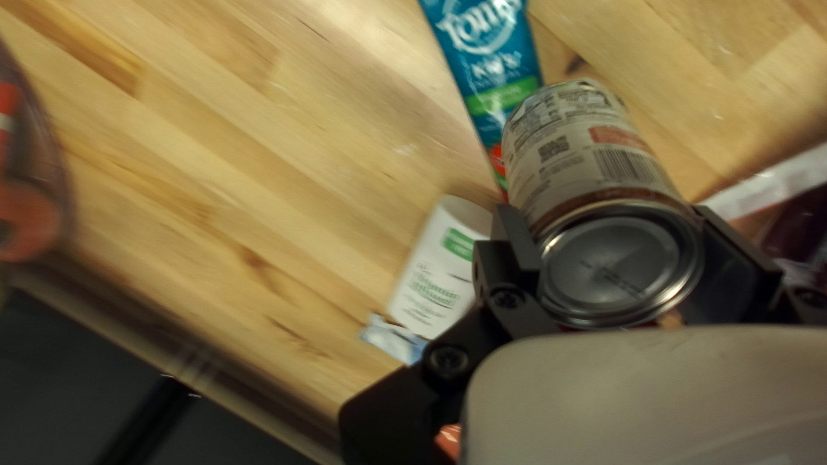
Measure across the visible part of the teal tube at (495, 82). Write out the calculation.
Physical size: about 4.1 cm
Endpoints: (463, 97), (538, 65)
Size in pixels = sqrt((538 - 463)^2 + (97 - 65)^2) = 82 px
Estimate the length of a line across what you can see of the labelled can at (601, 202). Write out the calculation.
Physical size: about 4.1 cm
Endpoints: (529, 224), (671, 182)
Size in pixels = sqrt((671 - 529)^2 + (224 - 182)^2) = 148 px
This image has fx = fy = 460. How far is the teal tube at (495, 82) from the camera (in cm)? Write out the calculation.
Distance from the camera = focal length * physical size / size in pixels = 460 * 4.1 / 82 = 23.0 cm
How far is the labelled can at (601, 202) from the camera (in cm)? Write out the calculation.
Distance from the camera = focal length * physical size / size in pixels = 460 * 4.1 / 148 = 12.7 cm
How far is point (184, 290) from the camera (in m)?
0.461
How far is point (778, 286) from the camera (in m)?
0.107
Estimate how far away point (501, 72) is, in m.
0.231
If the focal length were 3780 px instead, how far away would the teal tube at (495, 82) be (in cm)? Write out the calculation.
Distance from the camera = focal length * physical size / size in pixels = 3780 * 4.1 / 82 = 189.0 cm
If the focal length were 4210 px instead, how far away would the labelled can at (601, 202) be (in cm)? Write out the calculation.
Distance from the camera = focal length * physical size / size in pixels = 4210 * 4.1 / 148 = 116.6 cm
